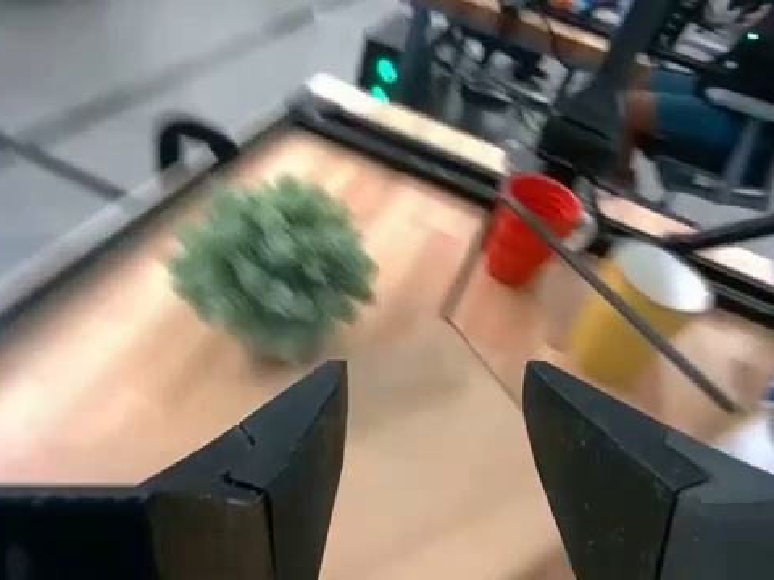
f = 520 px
Which way, rightward or leftward in the camera's view, must the spiky green potted plant be slid to knock into the yellow mug? rightward
Split the photo with one vertical cut so the spiky green potted plant and the yellow mug land in different parts: is the yellow mug in the left or right part? right
